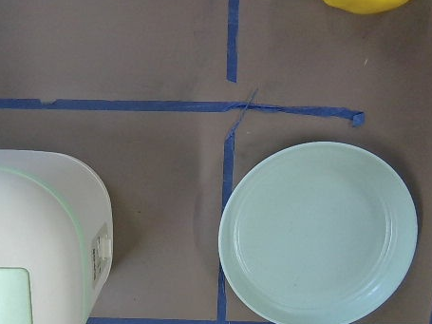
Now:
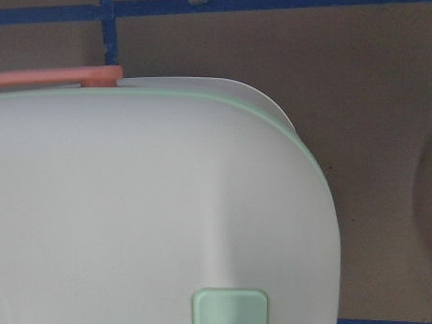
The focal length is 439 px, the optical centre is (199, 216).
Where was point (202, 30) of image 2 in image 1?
[50, 120]
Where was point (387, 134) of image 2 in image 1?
[173, 191]
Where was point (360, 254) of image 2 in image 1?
[163, 271]
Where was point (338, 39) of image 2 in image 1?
[137, 131]
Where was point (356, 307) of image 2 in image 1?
[164, 310]
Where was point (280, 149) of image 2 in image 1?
[37, 198]
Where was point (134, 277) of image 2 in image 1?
out of view
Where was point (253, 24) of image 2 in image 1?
[83, 118]
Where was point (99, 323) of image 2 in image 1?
out of view
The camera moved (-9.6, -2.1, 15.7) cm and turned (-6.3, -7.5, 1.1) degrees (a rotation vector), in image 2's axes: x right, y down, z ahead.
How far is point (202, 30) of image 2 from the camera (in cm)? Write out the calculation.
In image 1: (50, 120)
Lens distortion: small
With the camera's turn undone = (50, 120) rotated by (6.3, 7.5, -1.1) degrees = (106, 75)
Disparity in x = 106 − 202 = -96 px
Pixels from centre = 106 − 199 = -93 px
Depth = (focal length × move right − pixels from centre × move ahead) / disparity = (439 × (-9.6) − (-93) × 15.7) / (-96) = (-4214.4 − (-1460.1)) / (-96) = -2754.3 / (-96) = 28.7 cm
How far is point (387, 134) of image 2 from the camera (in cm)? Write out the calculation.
In image 1: (173, 191)
Lens distortion: small
With the camera's turn undone = (173, 191) rotated by (6.3, 7.5, -1.1) degrees = (230, 142)
Disparity in x = 230 − 387 = -157 px
Pixels from centre = 230 − 199 = 31 px
Depth = (focal length × move right − pixels from centre × move ahead) / disparity = (439 × (-9.6) − 31 × 15.7) / (-157) = (-4214.4 − 486.7) / (-157) = -4701.1 / (-157) = 29.9 cm
